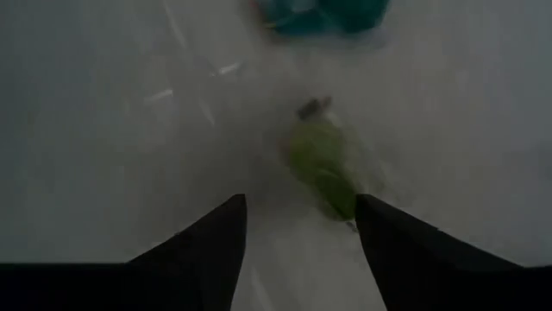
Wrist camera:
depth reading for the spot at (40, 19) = 10cm
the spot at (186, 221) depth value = 12cm
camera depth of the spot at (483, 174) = 12cm
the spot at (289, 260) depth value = 12cm
